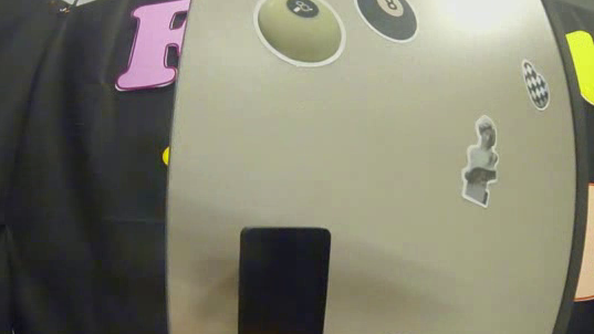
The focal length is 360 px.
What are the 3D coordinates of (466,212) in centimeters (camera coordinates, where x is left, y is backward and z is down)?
(-10.2, -20.0, 2.8)

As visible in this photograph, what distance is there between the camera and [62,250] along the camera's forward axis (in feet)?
2.464

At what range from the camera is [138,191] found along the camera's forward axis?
31.04 inches

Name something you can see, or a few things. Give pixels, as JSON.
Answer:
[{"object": "pale shoe cabinet door", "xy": [366, 183]}, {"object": "black upright handle", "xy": [284, 303]}]

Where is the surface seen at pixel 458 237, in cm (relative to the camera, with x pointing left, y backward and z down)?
(-9.6, -19.6, 4.4)

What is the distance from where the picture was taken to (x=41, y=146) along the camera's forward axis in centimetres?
82.1

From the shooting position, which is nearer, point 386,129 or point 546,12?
point 386,129

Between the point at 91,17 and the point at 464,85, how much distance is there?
1.184 meters

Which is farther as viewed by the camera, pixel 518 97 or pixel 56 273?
pixel 56 273

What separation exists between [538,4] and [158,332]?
0.962 m

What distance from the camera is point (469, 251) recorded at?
0.200m

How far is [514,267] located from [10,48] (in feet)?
4.213

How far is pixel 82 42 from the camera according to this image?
3.029 ft

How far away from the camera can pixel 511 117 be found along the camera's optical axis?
0.233m

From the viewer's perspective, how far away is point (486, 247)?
20.9 cm

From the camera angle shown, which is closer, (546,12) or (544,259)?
(544,259)

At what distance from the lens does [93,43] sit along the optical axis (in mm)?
917

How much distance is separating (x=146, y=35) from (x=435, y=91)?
0.940 meters
